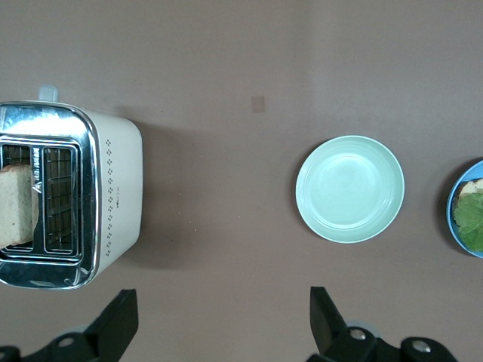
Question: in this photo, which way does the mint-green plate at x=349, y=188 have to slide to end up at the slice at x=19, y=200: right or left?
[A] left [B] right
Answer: A

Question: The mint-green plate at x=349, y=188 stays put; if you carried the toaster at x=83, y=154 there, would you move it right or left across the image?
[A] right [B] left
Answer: A

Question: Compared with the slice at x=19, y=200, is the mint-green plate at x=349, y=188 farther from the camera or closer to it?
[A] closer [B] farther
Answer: B

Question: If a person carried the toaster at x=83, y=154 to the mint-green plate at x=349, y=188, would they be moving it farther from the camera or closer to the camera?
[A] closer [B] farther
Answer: B

